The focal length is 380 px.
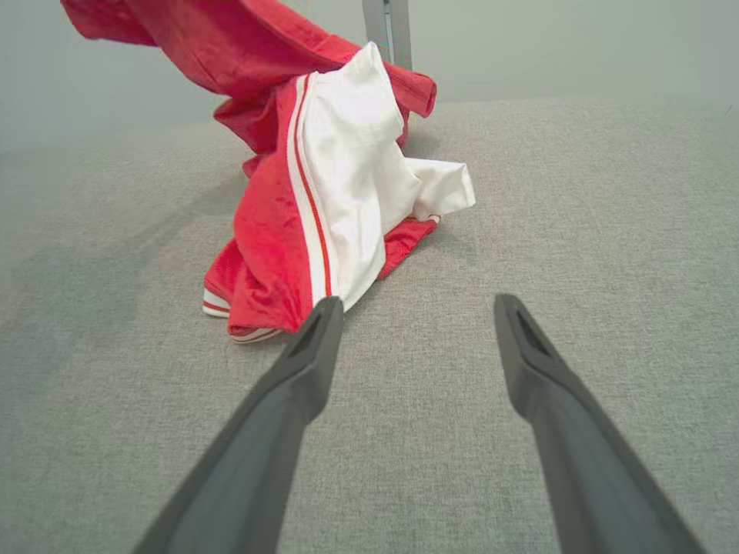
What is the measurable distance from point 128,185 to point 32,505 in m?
0.289

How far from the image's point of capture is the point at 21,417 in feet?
0.797

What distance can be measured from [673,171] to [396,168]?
25.5 cm

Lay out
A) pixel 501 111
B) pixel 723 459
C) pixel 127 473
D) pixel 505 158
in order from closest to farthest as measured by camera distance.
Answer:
pixel 723 459, pixel 127 473, pixel 505 158, pixel 501 111

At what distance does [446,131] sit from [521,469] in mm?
324

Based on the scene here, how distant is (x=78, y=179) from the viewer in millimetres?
424

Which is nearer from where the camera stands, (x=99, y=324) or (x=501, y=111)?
(x=99, y=324)

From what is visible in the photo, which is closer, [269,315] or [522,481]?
[522,481]

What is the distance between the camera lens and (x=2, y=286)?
31.8 centimetres

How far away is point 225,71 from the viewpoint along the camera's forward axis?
0.249 meters

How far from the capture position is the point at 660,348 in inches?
7.96

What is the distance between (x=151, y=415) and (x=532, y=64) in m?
0.777

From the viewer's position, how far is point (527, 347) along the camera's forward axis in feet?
0.268

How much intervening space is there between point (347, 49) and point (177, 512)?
271 mm

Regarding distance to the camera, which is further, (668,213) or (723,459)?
(668,213)

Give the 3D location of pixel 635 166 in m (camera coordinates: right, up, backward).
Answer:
(0.234, 0.098, -0.310)

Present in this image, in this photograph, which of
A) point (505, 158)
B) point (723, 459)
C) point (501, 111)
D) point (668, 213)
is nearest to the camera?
point (723, 459)

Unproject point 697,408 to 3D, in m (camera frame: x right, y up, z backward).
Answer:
(0.173, -0.070, -0.181)

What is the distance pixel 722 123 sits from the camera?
0.355m

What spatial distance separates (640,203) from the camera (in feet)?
0.911

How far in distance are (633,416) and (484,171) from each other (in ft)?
0.731

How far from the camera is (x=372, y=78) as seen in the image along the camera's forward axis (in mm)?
222

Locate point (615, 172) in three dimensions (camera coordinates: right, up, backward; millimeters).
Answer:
(213, 90, -307)
